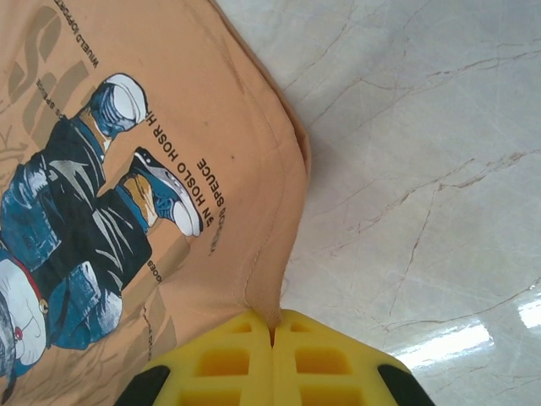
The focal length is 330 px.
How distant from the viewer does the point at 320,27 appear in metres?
0.184

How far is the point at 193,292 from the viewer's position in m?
0.236

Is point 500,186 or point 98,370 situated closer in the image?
point 500,186

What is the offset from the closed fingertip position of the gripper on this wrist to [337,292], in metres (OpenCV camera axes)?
(0.041, 0.017, 0.104)

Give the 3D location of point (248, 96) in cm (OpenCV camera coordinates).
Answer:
(-1.2, -6.7, 20.6)

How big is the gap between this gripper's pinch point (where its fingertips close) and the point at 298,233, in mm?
114

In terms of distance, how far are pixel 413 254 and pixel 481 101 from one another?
8.1 centimetres

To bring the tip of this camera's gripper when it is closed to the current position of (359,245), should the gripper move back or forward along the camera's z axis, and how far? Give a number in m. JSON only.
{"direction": "forward", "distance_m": 0.095}

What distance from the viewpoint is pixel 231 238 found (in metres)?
0.221

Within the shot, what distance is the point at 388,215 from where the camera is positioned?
0.588ft

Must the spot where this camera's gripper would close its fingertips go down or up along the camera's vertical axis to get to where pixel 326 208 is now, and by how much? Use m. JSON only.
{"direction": "up", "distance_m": 0.033}

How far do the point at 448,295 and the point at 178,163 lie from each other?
0.185 m

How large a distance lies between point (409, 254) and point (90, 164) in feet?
0.835

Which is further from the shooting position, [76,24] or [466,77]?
[76,24]

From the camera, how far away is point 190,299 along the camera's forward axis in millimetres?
237

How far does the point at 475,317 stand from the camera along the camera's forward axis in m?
0.166

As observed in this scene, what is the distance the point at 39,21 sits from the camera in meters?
0.289

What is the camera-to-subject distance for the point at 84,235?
0.957ft

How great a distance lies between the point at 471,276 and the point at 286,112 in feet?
0.435

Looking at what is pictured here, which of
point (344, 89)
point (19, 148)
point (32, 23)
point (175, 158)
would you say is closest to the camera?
point (344, 89)

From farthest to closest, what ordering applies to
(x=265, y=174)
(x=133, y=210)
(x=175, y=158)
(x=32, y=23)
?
1. (x=32, y=23)
2. (x=133, y=210)
3. (x=175, y=158)
4. (x=265, y=174)

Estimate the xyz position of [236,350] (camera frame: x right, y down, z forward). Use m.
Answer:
(-0.006, 0.031, 0.070)

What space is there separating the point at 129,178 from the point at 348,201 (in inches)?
6.66

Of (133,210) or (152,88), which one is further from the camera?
(133,210)

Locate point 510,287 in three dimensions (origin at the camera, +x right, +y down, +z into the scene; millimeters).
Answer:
(117, 40, 158)

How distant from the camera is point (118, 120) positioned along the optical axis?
0.255 meters
